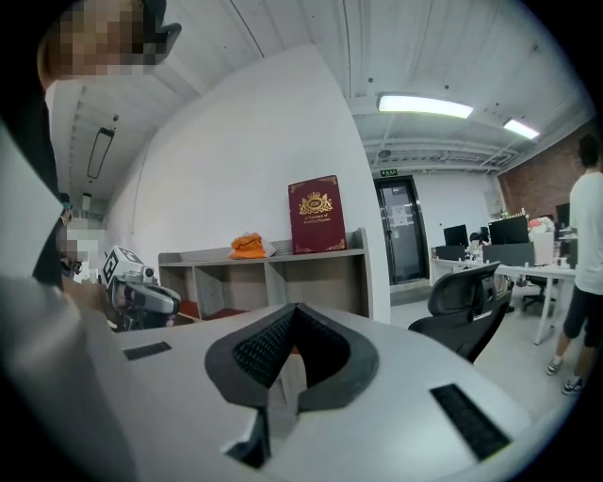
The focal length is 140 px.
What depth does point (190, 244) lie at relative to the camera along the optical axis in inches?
24.41

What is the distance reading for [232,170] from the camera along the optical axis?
0.586 meters

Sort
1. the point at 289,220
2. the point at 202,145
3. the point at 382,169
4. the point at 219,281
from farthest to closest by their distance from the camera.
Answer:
1. the point at 382,169
2. the point at 202,145
3. the point at 219,281
4. the point at 289,220

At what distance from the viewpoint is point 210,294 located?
0.492m

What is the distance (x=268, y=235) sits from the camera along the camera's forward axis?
512mm

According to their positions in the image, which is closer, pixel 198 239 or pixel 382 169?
pixel 198 239

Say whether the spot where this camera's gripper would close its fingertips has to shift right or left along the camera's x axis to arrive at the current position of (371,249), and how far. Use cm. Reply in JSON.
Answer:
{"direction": "right", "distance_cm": 23.2}

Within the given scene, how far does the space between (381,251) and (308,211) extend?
26.1cm

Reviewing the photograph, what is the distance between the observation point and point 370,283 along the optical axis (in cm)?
30.1

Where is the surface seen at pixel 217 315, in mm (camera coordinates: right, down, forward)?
(-324, 306, 469)

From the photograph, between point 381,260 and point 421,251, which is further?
point 421,251

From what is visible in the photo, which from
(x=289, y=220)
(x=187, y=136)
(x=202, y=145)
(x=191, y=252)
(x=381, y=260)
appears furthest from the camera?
(x=187, y=136)

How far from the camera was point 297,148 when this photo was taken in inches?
20.20

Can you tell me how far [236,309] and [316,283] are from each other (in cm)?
35.6

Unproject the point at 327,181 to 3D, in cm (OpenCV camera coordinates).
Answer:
(8.1, -16.7, 39.9)

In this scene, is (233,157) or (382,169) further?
(382,169)

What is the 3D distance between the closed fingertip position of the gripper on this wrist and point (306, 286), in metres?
0.385

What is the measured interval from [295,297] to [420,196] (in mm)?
3500

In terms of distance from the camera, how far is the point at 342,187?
458mm

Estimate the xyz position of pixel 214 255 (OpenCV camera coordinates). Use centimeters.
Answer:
(-37.4, 7.8, 56.4)

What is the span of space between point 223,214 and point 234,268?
0.792 ft

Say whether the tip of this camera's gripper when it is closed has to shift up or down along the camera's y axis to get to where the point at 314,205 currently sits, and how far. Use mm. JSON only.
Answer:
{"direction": "up", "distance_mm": 147}

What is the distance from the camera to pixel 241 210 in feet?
1.810

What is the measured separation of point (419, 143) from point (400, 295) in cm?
282.0

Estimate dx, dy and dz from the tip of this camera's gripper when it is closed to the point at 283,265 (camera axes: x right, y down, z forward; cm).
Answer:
(-5.0, 4.0, 36.8)

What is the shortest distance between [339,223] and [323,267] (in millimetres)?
164

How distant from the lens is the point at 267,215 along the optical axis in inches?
20.50
